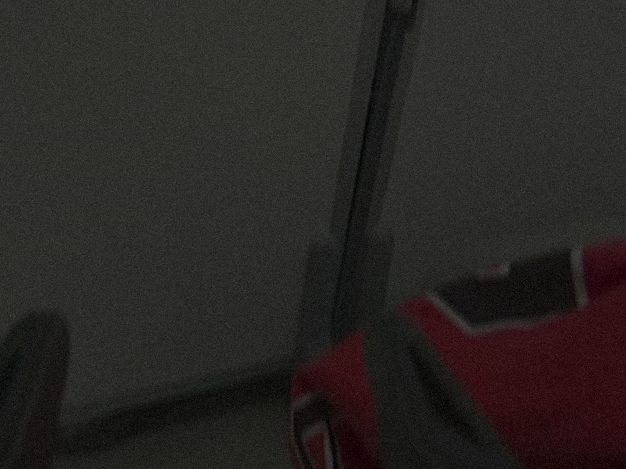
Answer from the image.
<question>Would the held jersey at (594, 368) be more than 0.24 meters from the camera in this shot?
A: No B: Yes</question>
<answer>A</answer>
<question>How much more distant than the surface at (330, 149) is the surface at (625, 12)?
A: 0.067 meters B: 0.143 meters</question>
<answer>B</answer>
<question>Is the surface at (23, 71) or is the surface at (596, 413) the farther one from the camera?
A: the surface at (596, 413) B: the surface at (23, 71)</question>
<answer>B</answer>
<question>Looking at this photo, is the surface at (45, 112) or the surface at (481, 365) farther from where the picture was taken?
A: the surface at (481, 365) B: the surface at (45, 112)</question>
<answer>B</answer>
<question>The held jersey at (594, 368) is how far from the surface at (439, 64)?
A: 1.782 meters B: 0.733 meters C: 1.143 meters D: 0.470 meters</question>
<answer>B</answer>
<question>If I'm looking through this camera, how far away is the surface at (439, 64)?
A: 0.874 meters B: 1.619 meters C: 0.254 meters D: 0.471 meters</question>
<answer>A</answer>
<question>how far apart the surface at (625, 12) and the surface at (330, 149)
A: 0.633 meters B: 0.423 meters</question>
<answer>B</answer>
